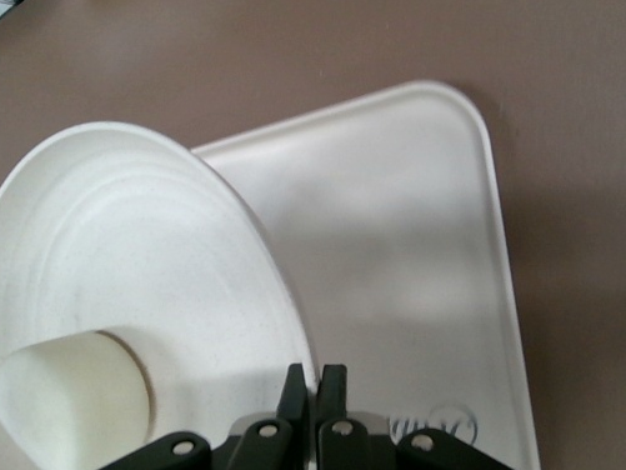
Could you estimate how far the bun at (71,405) is from the camera (centimetres)?
18.6
Which of the plate at (134,250) and the tray at (407,250) is at the greater distance from the camera?
tray
Pixel (365,190) or pixel (397,466): which one is nearer the camera?
pixel (397,466)
I want to know how far pixel (419,354) is from the camera. [centimetres]
24.4
